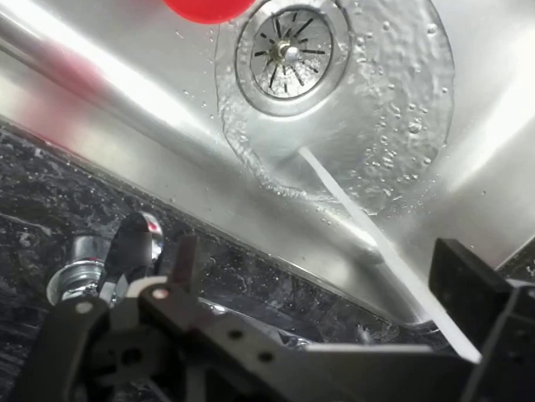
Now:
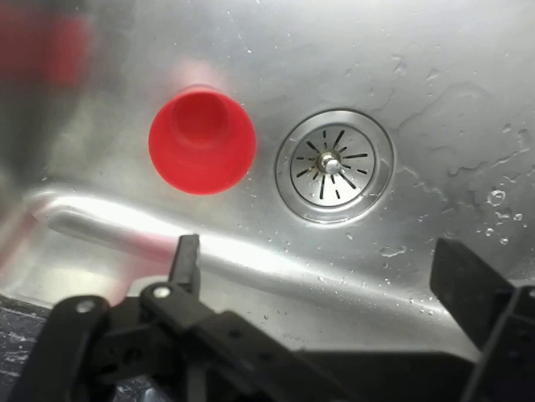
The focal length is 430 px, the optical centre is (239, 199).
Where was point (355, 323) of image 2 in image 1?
[269, 219]
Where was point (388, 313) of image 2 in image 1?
[295, 216]
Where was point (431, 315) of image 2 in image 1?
[328, 225]
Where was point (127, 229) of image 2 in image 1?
[55, 54]
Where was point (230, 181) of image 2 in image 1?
[224, 16]
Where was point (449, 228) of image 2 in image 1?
[365, 147]
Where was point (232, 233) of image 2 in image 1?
[172, 99]
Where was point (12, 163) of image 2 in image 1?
out of view
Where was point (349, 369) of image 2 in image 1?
on the gripper
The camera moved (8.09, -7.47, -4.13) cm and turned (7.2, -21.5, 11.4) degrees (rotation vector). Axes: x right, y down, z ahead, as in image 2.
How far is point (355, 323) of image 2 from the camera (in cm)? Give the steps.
Same point in image 1: (269, 219)
Lens distortion: small
With the camera's turn undone = (269, 219) rotated by (-7.2, 21.5, -11.4) degrees = (455, 255)
Disparity in x = 455 - 355 = 100 px
Pixels from centre = 455 - 239 = 216 px
Depth = (focal length · move right - pixels from centre · move ahead) / disparity = (430 · 8.09 - 216 · (-4.13)) / 100 = (3478.7 - (-892.08)) / 100 = 4370.78 / 100 = 43.7 cm
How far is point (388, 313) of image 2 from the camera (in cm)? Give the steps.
Same point in image 1: (295, 216)
Lens distortion: small
With the camera's turn undone = (295, 216) rotated by (-7.2, 21.5, -11.4) degrees = (486, 246)
Disparity in x = 486 - 388 = 98 px
Pixels from centre = 486 - 239 = 247 px
Depth = (focal length · move right - pixels from centre · move ahead) / disparity = (430 · 8.09 - 247 · (-4.13)) / 98 = (3478.7 - (-1020.11)) / 98 = 4498.81 / 98 = 45.9 cm
